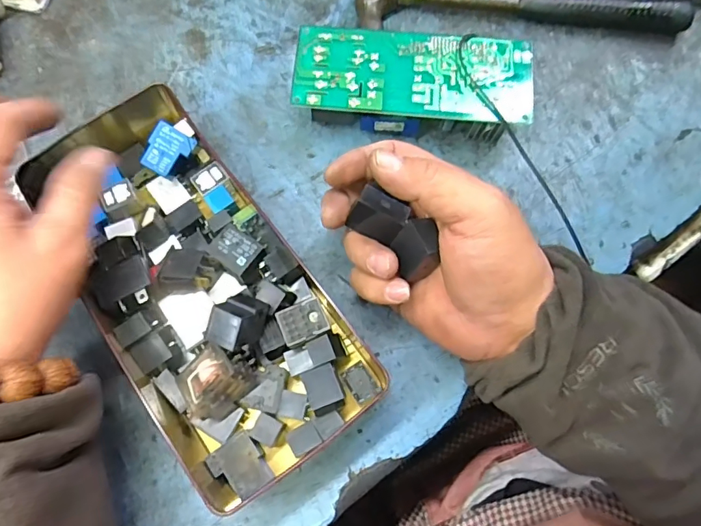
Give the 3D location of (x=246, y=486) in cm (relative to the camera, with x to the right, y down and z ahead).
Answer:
(-5.9, 12.5, 27.4)

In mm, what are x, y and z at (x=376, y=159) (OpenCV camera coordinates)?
(13, -53, 253)

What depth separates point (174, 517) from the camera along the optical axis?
289mm

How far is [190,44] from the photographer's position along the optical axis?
391 mm

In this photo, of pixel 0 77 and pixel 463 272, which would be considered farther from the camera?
pixel 0 77

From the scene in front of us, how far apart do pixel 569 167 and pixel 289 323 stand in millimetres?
229

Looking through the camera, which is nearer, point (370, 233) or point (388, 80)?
point (370, 233)

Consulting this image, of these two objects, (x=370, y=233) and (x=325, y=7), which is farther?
(x=325, y=7)

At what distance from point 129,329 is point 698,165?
0.39m

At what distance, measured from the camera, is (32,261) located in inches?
8.49

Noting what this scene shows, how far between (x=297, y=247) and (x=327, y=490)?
0.15 meters

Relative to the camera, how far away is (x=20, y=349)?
8.29 inches

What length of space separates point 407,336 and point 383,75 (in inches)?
6.90

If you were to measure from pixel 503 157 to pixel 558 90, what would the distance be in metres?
0.07

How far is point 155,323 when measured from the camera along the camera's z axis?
0.28 meters

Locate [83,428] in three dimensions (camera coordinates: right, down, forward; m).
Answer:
(-0.127, 0.078, 0.228)

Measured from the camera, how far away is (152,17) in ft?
1.30

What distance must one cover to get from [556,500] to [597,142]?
25.7 centimetres

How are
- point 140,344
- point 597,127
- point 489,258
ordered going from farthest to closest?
point 597,127 > point 140,344 > point 489,258

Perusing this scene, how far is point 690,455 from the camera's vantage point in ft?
0.86

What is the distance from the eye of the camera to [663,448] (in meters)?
0.26

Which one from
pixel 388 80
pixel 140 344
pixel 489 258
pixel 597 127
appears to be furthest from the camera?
pixel 597 127

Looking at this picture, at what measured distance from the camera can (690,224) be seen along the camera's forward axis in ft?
1.26
